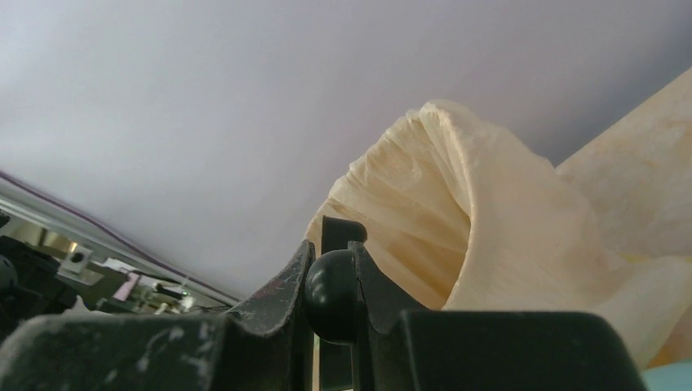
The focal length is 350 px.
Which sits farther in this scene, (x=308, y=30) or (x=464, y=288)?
(x=308, y=30)

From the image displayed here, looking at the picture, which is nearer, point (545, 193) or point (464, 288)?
point (464, 288)

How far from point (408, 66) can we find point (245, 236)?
47.4 centimetres

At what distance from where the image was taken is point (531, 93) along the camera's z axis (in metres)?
0.536

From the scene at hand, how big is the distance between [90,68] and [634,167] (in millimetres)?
786

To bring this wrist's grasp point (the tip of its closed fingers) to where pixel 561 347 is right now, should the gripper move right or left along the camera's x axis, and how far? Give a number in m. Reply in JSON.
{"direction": "right", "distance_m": 0.024}

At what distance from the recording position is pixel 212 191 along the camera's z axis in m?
0.681

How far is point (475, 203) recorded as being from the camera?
0.691 feet

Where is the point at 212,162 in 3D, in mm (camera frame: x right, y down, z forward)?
(-243, -64, 639)

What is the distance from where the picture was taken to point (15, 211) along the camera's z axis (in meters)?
0.701

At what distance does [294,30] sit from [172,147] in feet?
0.999

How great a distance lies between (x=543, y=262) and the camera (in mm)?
217

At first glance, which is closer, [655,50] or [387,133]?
[387,133]

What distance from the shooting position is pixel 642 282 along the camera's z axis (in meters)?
0.234

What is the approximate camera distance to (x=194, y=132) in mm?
603

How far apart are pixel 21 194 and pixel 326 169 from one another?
621mm

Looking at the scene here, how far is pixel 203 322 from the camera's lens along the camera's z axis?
34 mm

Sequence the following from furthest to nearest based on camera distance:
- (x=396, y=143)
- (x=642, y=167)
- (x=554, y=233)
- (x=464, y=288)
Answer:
(x=642, y=167) > (x=396, y=143) > (x=554, y=233) > (x=464, y=288)

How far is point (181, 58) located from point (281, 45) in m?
0.154

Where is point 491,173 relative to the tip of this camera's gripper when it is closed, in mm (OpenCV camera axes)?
(98, -37, 78)

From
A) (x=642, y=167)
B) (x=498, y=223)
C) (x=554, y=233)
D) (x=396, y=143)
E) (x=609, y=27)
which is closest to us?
(x=498, y=223)

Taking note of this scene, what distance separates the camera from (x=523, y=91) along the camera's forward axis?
53.6cm

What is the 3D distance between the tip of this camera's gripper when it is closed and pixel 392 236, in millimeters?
291

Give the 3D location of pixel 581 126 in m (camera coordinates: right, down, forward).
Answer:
(0.380, -0.115, 0.565)

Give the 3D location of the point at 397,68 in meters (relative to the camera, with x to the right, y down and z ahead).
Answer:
(0.075, -0.193, 0.522)

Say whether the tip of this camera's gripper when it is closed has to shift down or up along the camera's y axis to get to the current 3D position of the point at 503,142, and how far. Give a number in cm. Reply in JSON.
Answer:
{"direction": "up", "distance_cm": 6.0}

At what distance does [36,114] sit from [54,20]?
185 mm
